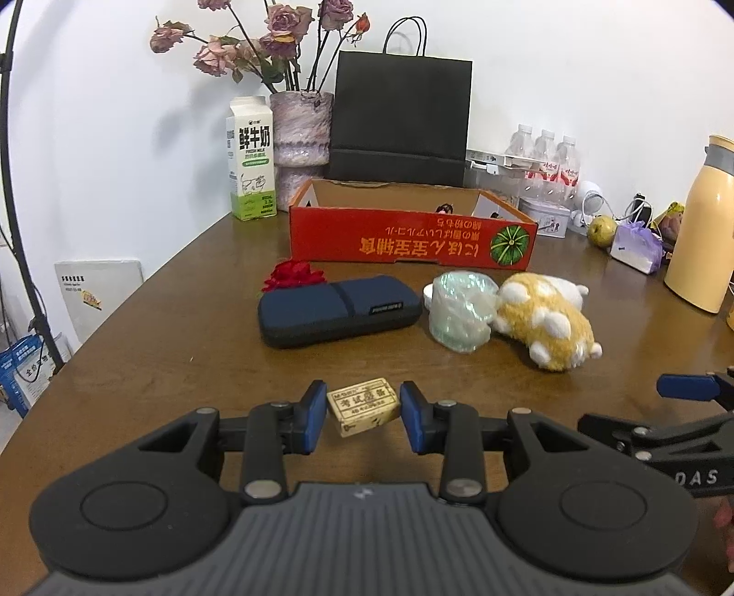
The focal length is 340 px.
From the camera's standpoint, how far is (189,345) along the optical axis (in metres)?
0.265

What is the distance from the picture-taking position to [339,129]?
0.574 metres

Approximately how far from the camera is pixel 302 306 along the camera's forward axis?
27.9cm

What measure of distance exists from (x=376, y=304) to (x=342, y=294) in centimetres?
3.1

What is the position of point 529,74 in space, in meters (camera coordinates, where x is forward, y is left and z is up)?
(0.578, -0.373, 0.522)

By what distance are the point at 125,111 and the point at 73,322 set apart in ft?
2.542

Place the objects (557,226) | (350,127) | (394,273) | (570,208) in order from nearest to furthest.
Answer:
(394,273)
(350,127)
(557,226)
(570,208)

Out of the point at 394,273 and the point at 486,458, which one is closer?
the point at 486,458

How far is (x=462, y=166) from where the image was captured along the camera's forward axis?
1.920 ft

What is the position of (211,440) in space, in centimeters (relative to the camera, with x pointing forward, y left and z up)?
(8.1, 4.1, -3.6)

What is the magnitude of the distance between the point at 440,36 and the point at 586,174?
1.586 ft

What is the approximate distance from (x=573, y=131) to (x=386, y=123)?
0.475 m

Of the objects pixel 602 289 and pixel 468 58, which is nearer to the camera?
pixel 602 289

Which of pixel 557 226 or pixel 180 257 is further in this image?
pixel 557 226

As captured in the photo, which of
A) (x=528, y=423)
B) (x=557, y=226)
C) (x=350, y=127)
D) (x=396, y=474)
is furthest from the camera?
(x=557, y=226)

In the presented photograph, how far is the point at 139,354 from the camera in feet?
0.814

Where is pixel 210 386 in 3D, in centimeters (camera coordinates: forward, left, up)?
(22.6, 11.2, -5.8)

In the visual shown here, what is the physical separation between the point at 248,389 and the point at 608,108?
0.958 meters

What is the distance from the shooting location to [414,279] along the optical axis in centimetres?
39.7

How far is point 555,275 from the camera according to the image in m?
0.446

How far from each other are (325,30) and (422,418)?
23.69 inches

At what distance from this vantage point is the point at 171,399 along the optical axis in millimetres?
209

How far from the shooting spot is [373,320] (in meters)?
0.280
